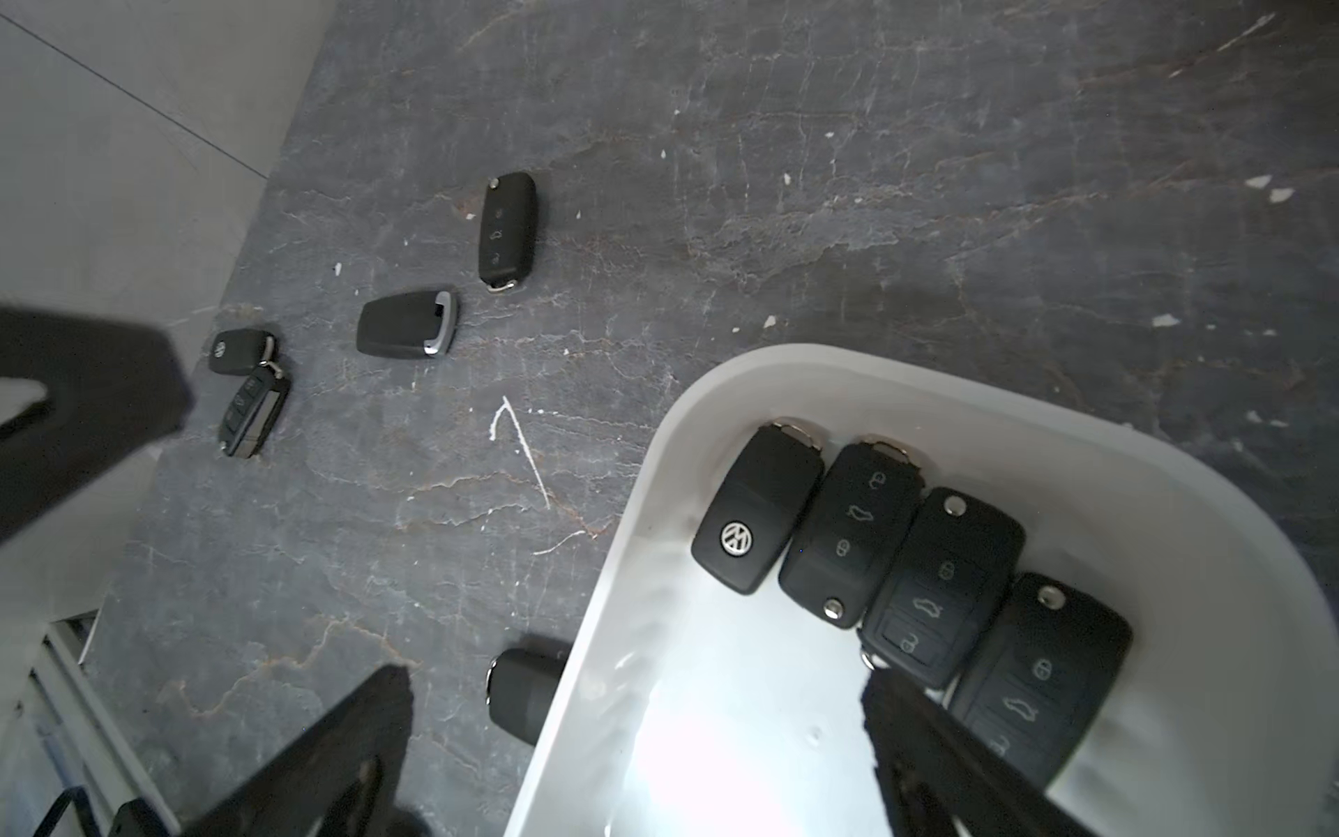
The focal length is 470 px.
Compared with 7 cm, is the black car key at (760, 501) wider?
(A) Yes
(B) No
(B)
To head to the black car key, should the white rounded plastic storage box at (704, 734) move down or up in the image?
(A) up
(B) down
(A)
